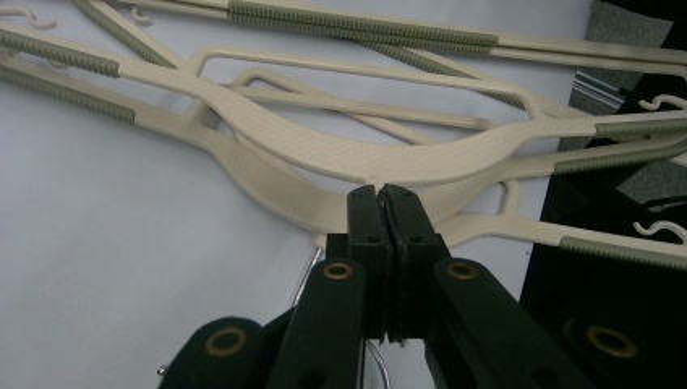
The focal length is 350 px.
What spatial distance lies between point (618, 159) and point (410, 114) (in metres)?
0.111

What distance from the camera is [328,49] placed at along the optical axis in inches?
7.80

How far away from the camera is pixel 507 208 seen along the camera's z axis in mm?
169

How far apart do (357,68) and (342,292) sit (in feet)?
0.493

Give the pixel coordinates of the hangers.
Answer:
[341, 154]

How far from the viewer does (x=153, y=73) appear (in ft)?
0.407

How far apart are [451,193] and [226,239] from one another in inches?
4.02

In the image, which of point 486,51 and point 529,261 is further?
point 486,51

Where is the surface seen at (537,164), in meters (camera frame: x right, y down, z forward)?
(0.100, -0.016, 0.180)

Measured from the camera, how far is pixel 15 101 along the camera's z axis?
0.530 feet

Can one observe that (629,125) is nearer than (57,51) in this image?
No

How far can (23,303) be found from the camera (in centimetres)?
12.9

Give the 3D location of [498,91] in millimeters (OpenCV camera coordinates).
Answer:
(85, -57, 192)

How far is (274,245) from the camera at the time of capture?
0.150 m

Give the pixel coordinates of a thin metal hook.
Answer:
[313, 265]

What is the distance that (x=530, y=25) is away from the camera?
8.96 inches

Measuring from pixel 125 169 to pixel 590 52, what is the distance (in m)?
0.265

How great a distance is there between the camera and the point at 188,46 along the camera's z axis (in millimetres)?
187
